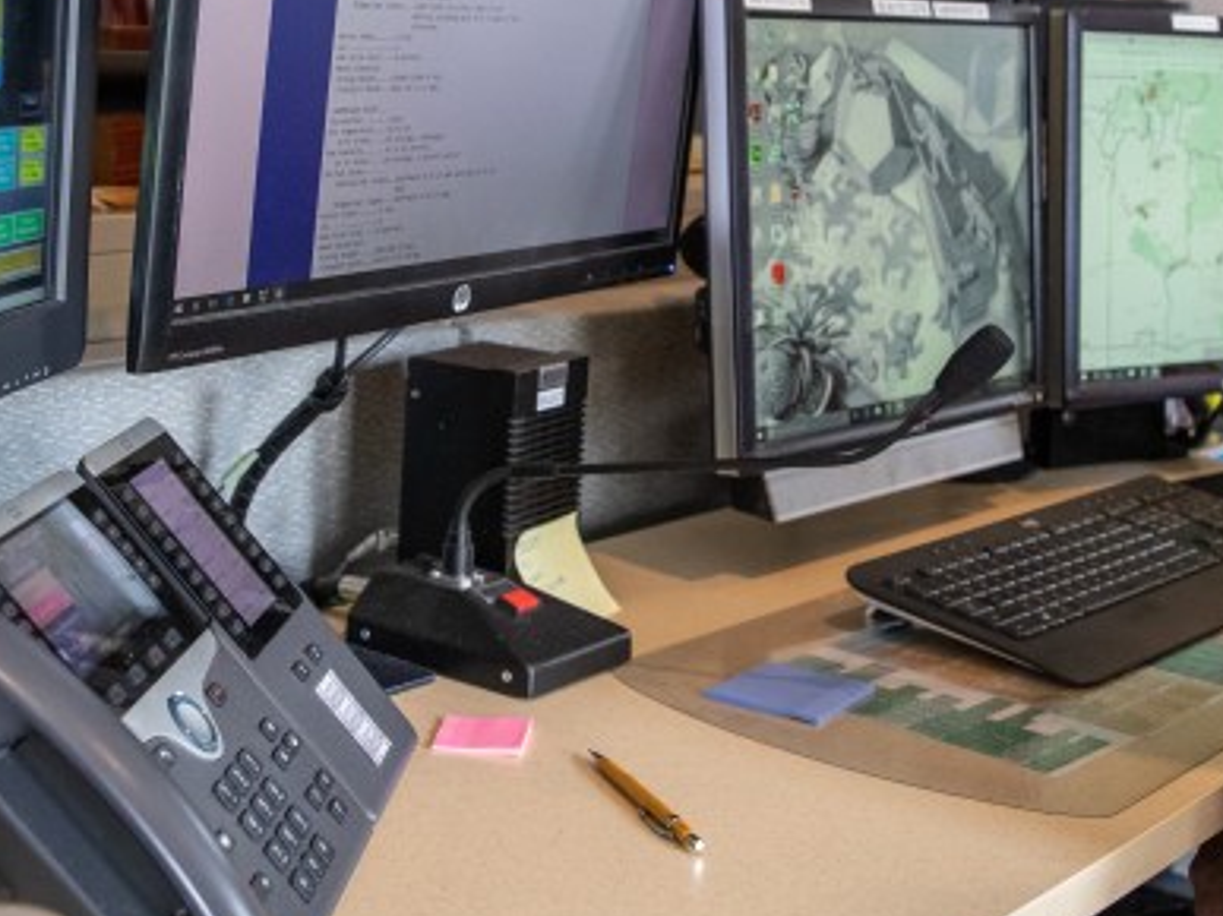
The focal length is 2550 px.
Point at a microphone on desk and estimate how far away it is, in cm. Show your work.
Location: (548, 626)
Edge pixels: (358, 645), (1009, 355)
Span in the image = sqrt((1009 - 358)^2 + (645 - 355)^2) = 713 px
Physical span ≈ 36.3 cm
Distance from the camera = focal length * physical span / span in the image = 2550 * 36.3 / 713 = 129.8 cm
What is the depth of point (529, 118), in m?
1.377
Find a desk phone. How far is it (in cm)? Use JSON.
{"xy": [146, 740], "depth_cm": 91.7}
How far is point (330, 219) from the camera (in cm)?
126.7
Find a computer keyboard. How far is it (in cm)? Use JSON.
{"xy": [1101, 576], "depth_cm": 145.7}
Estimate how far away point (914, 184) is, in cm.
157.0
